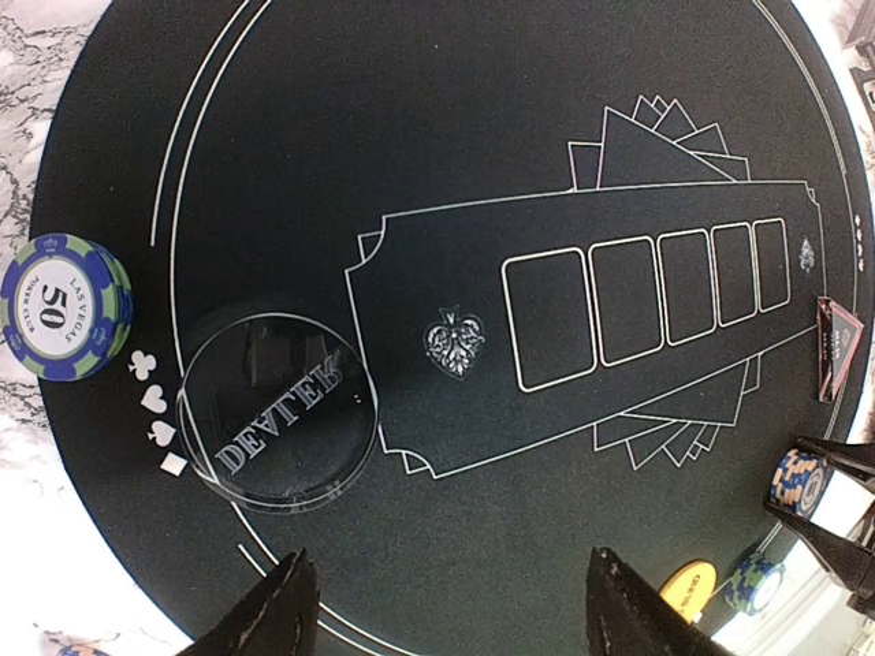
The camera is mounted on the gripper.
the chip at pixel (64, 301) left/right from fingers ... left by 10.2 centimeters
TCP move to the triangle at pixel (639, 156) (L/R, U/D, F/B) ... right by 7.5 centimeters; up by 8.5 centimeters; forward by 11.5 centimeters
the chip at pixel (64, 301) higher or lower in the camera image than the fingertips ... higher
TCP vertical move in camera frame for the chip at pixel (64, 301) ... up
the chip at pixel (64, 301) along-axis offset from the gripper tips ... 2.6 centimeters
